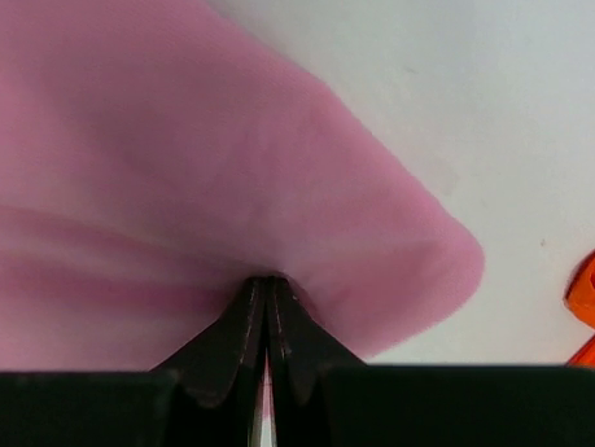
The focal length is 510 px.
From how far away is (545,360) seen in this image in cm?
30.5

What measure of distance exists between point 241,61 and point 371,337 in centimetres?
11.9

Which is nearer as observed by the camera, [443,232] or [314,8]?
[314,8]

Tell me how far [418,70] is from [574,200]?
0.11 m

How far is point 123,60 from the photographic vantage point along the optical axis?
96 millimetres

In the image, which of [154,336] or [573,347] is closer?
[154,336]

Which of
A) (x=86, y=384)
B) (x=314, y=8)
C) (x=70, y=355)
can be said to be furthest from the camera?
(x=70, y=355)

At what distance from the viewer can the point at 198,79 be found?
104 mm

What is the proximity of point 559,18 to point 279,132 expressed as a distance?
3.26 inches

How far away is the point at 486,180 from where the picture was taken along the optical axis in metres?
0.17

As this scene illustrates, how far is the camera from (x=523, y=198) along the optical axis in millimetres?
185

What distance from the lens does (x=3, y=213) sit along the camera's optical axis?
10.5 cm

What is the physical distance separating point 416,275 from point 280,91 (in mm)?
92

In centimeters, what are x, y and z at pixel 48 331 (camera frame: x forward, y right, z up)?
(13.0, -6.5, -2.8)

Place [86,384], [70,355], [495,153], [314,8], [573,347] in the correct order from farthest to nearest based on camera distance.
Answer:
1. [573,347]
2. [495,153]
3. [70,355]
4. [314,8]
5. [86,384]

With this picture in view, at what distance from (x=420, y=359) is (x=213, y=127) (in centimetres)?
16.3

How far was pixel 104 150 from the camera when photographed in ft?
0.35

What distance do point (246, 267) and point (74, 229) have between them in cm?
4.8

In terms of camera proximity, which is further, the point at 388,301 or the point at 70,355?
the point at 388,301

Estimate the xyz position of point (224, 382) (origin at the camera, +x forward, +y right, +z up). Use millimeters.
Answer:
(73, -10, -23)

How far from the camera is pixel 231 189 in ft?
0.41

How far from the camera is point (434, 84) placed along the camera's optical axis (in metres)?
0.13

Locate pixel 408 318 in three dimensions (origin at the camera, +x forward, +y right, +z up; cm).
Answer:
(19.4, 4.1, -3.5)
